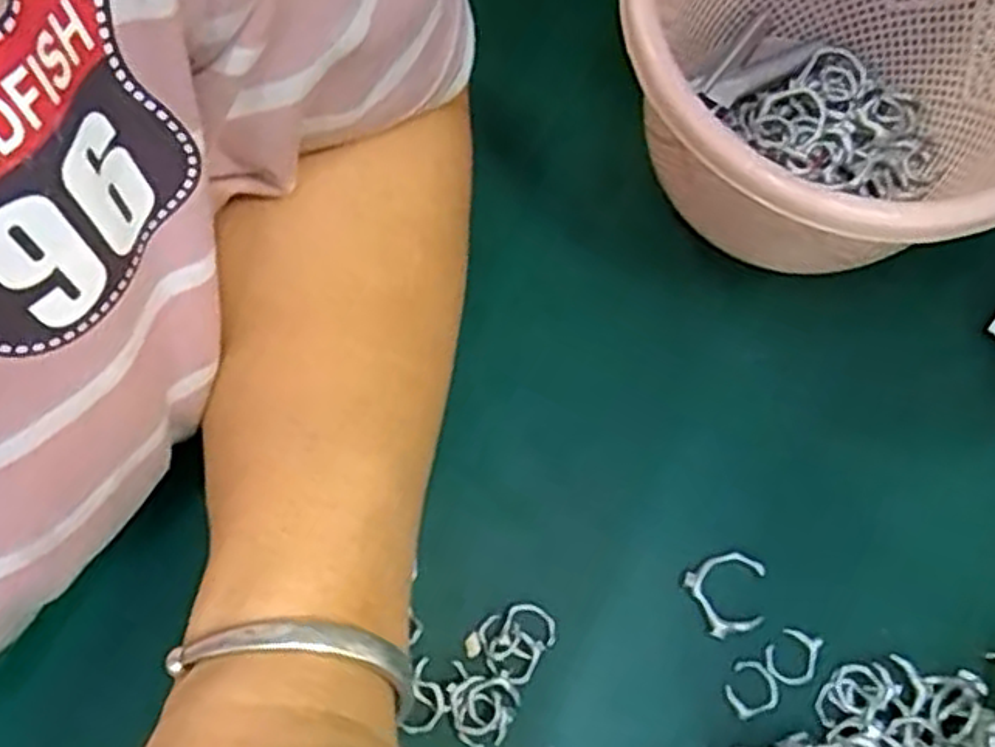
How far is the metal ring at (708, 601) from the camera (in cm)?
30.5
